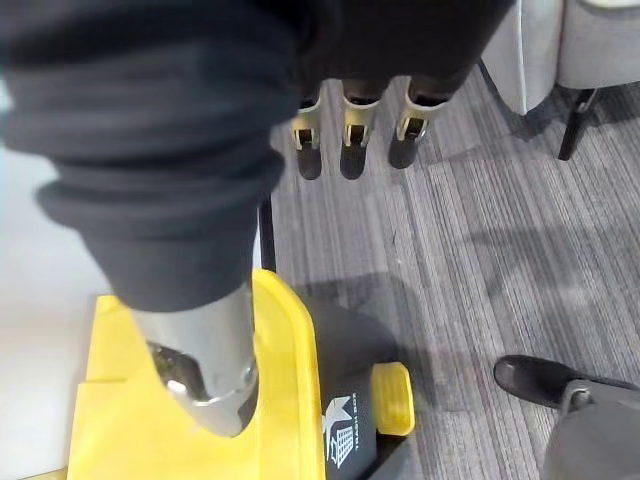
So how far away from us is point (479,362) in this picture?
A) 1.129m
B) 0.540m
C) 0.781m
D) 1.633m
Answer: B
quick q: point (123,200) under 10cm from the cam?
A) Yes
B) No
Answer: A
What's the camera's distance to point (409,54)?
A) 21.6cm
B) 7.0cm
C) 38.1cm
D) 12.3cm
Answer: B
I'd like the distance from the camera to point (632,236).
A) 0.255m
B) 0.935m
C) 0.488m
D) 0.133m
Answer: C
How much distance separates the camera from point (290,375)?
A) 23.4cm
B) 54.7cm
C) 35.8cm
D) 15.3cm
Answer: A
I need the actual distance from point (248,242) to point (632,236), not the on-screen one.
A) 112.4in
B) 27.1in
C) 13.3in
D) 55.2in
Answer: B
